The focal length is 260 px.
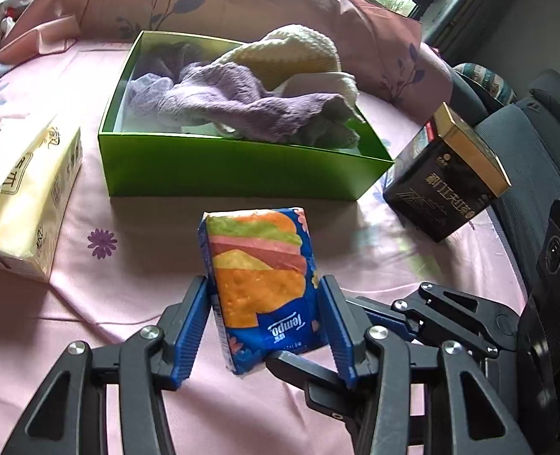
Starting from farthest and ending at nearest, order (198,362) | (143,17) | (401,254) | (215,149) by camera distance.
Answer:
(143,17) → (401,254) → (215,149) → (198,362)

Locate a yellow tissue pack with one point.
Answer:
(15, 198)

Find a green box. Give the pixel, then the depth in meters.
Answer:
(233, 168), 0.199 meters

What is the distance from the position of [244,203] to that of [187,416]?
0.183 meters

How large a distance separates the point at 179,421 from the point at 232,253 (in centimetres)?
12.3

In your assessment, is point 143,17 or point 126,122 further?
point 143,17

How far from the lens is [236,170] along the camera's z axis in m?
0.203

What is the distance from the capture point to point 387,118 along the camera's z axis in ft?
1.630

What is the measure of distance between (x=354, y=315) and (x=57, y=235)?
0.668 ft

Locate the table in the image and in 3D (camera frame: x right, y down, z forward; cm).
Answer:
(54, 321), at (-15.3, 6.7, 12.0)

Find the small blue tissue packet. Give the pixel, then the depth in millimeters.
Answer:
(262, 279), 110 millimeters

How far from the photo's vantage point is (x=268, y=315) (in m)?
0.106

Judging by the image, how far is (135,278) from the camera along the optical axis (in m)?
0.164

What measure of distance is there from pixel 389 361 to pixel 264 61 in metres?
0.257

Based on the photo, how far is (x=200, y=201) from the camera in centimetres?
22.0

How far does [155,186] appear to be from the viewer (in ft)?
0.630

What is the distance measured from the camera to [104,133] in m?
0.131

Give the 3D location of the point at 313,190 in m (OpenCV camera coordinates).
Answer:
(0.034, -0.037, 0.261)

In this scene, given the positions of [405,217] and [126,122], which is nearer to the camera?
[126,122]

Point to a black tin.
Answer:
[445, 181]

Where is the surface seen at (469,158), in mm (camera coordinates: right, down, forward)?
(223, -78, 239)

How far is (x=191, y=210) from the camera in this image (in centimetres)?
21.2
